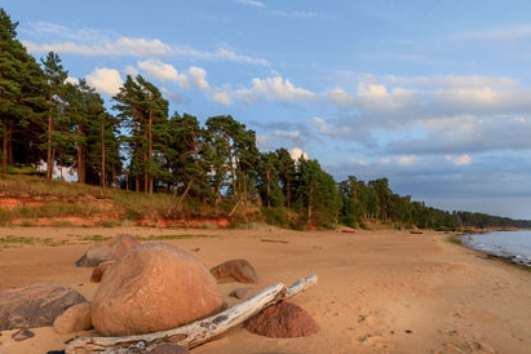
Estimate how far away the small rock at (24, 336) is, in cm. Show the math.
Endpoints: (11, 338), (33, 332)
True size: about 35.6 cm
Size in pixels = sqrt((33 - 11)^2 + (338 - 332)^2) = 23 px
Focal length: about 290 px
Distance = focal length * true size / size in pixels = 290 * 35.6 / 23 = 448.9 cm
